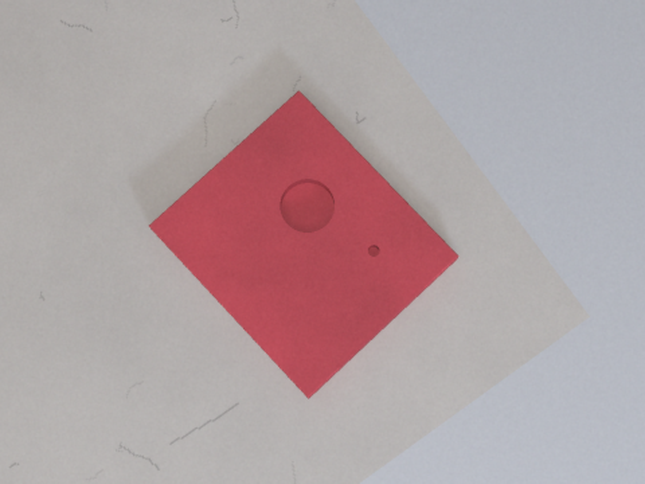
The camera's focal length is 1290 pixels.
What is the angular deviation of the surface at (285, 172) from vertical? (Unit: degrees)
90°

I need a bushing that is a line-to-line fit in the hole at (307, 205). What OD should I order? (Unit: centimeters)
2 cm

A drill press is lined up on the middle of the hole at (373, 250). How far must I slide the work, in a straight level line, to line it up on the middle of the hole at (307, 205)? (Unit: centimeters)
3 cm

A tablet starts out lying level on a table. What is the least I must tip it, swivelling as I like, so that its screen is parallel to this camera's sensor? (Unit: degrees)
10°

